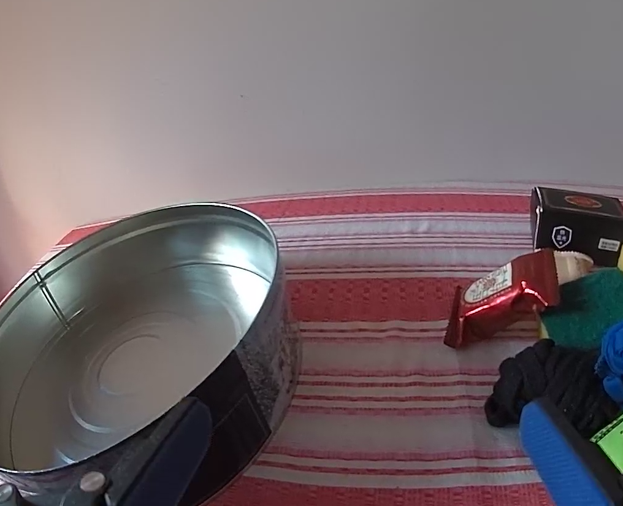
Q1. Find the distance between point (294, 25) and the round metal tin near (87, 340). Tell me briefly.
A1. Between point (294, 25) and the round metal tin near (87, 340), the distance is 37.9 centimeters.

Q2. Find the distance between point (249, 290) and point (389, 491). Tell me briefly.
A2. Between point (249, 290) and point (389, 491), the distance is 18.7 centimeters.

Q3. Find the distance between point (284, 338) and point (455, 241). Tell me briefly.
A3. Between point (284, 338) and point (455, 241), the distance is 19.9 centimeters.

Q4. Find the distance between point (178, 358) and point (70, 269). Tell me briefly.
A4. Between point (178, 358) and point (70, 269), the distance is 15.3 centimeters.

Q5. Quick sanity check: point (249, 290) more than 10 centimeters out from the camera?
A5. Yep

